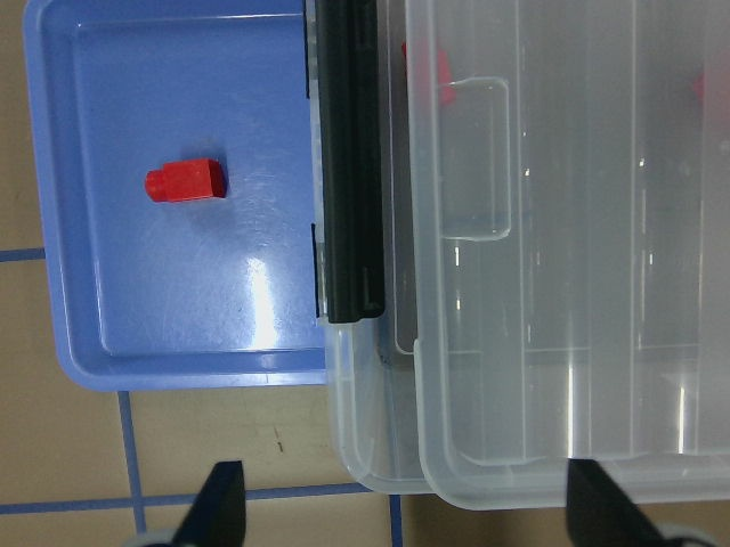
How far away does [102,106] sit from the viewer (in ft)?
1.467

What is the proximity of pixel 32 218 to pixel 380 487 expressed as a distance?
37.9 cm

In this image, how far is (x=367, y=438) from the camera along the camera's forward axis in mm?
322

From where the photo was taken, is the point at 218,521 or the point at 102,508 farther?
the point at 102,508

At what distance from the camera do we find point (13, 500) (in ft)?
1.604

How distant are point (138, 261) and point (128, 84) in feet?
0.492

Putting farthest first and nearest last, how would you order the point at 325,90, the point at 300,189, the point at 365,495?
the point at 365,495, the point at 300,189, the point at 325,90

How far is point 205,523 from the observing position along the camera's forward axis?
113mm

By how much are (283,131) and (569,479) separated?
0.375 m

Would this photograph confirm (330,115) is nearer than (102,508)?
Yes

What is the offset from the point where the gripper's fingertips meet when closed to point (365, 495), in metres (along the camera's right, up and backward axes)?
(-0.016, -0.147, -0.326)

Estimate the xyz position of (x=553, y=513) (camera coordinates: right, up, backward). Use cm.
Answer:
(17.0, -22.3, -48.8)

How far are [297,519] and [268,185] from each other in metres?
0.307

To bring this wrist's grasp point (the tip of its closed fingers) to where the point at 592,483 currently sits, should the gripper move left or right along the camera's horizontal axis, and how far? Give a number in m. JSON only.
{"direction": "right", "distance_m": 0.043}

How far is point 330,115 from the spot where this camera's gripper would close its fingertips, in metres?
0.186

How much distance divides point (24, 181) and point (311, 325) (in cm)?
27.8

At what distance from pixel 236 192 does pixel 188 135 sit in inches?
2.45

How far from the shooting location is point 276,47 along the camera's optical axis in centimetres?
43.9

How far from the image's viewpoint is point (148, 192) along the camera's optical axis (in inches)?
16.91

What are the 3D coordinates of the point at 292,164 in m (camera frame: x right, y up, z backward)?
(-0.066, 0.093, -0.451)

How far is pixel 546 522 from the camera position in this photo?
48.9 centimetres

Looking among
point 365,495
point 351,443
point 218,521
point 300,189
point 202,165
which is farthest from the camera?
point 365,495

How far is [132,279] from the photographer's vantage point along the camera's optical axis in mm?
463

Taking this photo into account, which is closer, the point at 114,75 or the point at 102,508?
the point at 114,75

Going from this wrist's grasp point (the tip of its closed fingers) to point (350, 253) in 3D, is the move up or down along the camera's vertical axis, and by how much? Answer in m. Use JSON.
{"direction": "up", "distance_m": 0.069}

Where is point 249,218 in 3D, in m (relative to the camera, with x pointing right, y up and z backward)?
(-0.104, 0.048, -0.457)

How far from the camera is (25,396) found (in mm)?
476
